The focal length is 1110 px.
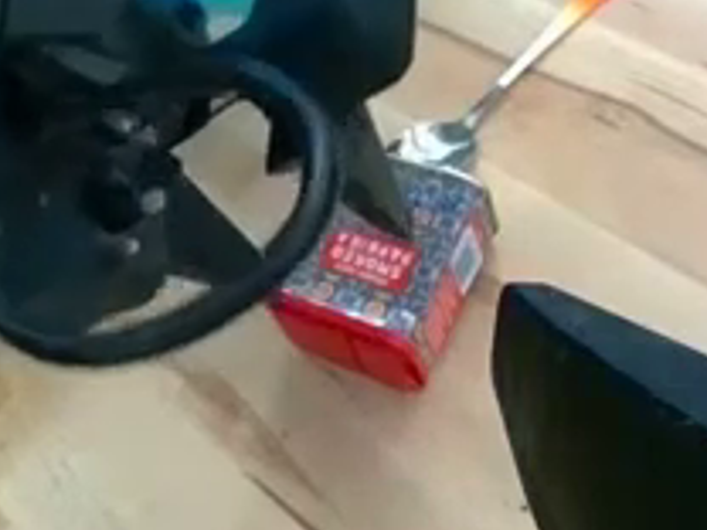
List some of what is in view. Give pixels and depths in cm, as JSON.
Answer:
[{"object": "orange-handled spoon", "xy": [528, 62], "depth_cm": 53.5}]

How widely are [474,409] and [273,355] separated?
90 millimetres

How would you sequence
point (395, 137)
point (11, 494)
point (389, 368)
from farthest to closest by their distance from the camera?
point (395, 137) > point (11, 494) > point (389, 368)

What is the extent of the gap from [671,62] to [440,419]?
0.194 metres

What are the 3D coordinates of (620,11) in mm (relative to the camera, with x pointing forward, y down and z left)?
(540, -120, -122)

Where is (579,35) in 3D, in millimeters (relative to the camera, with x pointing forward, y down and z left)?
(537, -108, -103)

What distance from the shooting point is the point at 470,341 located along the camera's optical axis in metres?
0.480

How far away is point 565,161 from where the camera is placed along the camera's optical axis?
0.510 meters

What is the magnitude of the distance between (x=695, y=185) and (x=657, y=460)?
418 millimetres

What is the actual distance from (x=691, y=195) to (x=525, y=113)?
0.081m

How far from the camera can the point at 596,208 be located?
1.623ft

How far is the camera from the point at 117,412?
1.646ft

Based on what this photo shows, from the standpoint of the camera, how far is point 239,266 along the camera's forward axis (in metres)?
0.397

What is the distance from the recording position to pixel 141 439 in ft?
1.617

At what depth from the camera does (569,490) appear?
10.8 centimetres

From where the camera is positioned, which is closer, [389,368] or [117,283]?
[117,283]

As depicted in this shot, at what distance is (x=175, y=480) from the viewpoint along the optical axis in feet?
1.573
